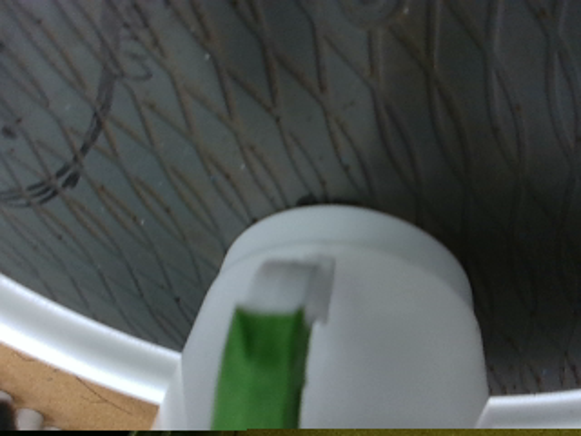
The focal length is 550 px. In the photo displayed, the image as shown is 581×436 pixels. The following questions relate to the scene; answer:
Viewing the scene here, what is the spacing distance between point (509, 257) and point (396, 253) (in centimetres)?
2.7

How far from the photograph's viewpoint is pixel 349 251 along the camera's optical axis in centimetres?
11.5

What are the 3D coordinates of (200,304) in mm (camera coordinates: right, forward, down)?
(-28, 157, 25)

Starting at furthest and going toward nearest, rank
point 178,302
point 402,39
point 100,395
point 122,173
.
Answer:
point 100,395 → point 178,302 → point 122,173 → point 402,39

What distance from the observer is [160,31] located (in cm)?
10.0

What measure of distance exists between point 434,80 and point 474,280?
5.4 centimetres

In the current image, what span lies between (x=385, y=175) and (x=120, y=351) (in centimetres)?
10.6

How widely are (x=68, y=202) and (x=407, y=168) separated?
3.23 inches

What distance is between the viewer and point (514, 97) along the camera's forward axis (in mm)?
98

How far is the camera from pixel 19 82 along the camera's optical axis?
113 millimetres

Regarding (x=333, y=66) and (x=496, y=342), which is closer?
(x=333, y=66)

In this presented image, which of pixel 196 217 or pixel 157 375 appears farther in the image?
pixel 157 375

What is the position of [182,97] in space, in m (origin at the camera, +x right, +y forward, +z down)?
(-0.023, 0.109, -0.024)

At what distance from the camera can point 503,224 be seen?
0.387 feet

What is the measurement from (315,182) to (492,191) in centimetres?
3.6

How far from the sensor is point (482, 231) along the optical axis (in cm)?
12.0

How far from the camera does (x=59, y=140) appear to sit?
12.2cm

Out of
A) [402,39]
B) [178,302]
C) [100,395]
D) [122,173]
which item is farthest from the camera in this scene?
[100,395]

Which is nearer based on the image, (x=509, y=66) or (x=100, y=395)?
(x=509, y=66)

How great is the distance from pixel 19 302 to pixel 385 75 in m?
0.127

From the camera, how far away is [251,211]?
128mm

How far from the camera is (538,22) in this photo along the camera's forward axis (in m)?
0.089

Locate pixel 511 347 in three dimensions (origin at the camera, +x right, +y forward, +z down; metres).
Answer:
(0.055, 0.146, 0.034)
